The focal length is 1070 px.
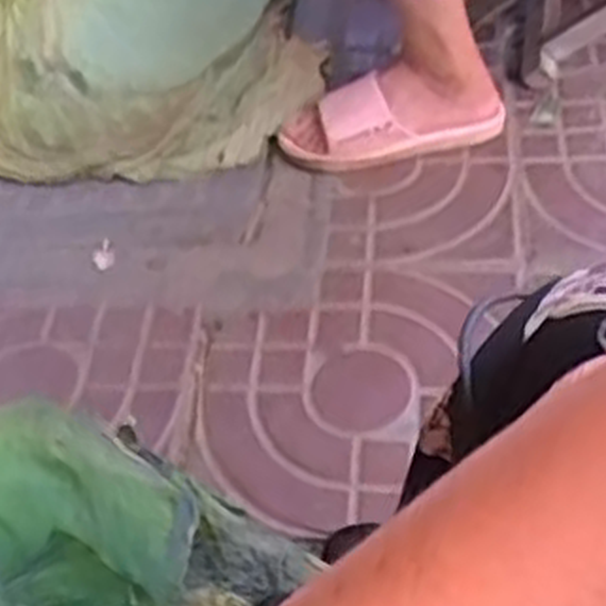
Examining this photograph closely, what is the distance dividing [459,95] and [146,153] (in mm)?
362

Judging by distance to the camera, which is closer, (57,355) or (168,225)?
(57,355)

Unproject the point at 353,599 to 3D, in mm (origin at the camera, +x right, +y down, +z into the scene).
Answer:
(16, 91, 332)

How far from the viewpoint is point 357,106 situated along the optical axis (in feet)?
3.85

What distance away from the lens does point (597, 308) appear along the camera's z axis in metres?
0.36

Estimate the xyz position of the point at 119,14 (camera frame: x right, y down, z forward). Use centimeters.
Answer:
(-23.1, -36.5, 133.8)

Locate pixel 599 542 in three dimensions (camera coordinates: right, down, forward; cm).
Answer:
(7.9, 6.4, 28.7)

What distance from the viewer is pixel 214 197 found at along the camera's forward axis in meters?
1.19

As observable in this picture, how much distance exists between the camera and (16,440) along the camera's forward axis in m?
0.63

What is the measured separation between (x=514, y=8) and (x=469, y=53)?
0.926ft

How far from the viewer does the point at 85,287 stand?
111.2 centimetres

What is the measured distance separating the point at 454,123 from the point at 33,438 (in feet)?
2.28

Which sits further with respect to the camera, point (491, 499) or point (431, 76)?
point (431, 76)

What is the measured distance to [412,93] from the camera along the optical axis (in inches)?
45.54

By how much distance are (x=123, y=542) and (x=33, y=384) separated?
0.47m

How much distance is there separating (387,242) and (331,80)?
0.29 m

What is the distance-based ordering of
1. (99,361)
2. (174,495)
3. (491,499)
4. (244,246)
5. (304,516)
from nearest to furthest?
(491,499)
(174,495)
(304,516)
(99,361)
(244,246)

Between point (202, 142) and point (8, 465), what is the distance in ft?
2.16

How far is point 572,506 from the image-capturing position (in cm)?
28.6

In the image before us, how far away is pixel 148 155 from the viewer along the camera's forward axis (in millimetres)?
1221

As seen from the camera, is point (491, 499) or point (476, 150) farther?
point (476, 150)

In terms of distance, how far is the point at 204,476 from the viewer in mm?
954

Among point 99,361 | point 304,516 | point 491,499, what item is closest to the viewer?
point 491,499
